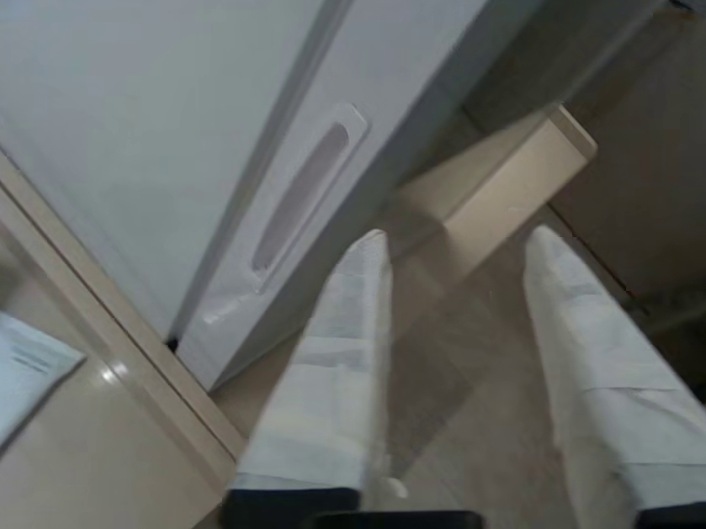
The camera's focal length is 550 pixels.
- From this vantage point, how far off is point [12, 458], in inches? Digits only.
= 15.0
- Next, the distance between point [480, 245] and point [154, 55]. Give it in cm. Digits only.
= 51.7
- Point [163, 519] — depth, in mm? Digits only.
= 393
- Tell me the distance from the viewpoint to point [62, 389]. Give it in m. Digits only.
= 0.413
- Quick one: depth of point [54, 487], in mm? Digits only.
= 380
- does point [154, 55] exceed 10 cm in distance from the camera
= yes
